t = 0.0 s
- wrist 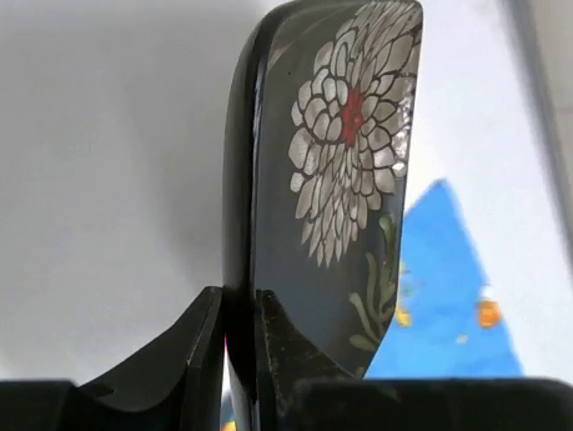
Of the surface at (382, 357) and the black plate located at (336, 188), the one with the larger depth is the surface at (382, 357).
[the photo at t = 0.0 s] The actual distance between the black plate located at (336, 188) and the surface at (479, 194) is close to 29.8 centimeters.
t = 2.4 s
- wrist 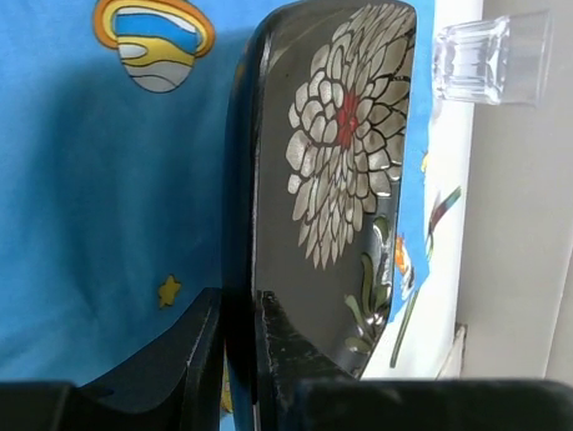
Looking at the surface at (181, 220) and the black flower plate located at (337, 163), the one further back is the black flower plate located at (337, 163).
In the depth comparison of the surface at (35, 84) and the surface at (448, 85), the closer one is the surface at (35, 84).
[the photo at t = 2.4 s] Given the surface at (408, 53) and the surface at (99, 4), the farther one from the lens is the surface at (408, 53).
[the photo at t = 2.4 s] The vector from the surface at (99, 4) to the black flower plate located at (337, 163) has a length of 12.1 centimeters.
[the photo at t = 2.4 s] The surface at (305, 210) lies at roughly 19.9 centimeters from the camera.
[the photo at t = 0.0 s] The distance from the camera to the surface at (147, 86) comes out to 26.1 centimeters.
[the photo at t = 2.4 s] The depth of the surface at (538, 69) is 42.0 centimeters.
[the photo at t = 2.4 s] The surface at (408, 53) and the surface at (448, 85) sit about 24.1 centimeters from each other.
